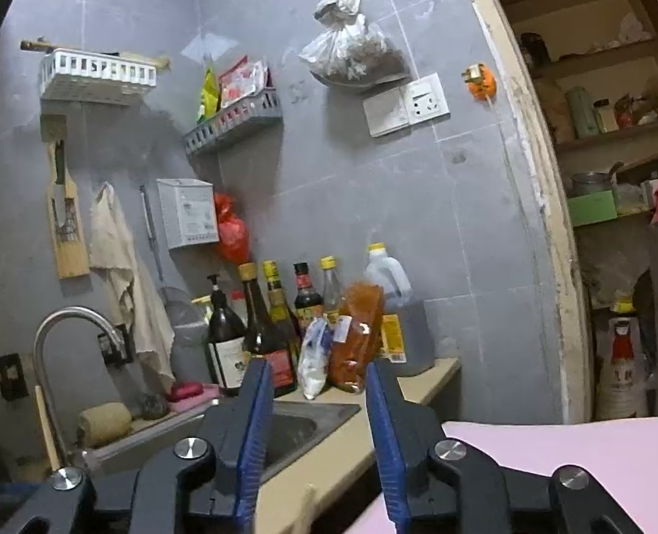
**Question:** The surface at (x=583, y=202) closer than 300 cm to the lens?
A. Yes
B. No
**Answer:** A. Yes

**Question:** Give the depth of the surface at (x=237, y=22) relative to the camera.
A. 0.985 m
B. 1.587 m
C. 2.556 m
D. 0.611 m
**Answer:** A. 0.985 m

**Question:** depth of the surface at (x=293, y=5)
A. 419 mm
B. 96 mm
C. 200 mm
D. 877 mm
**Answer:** D. 877 mm

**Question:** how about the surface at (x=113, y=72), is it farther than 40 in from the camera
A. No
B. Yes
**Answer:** A. No

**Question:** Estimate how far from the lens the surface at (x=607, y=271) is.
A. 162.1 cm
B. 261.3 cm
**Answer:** A. 162.1 cm

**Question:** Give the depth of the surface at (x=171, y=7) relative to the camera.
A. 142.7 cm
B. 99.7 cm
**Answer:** B. 99.7 cm

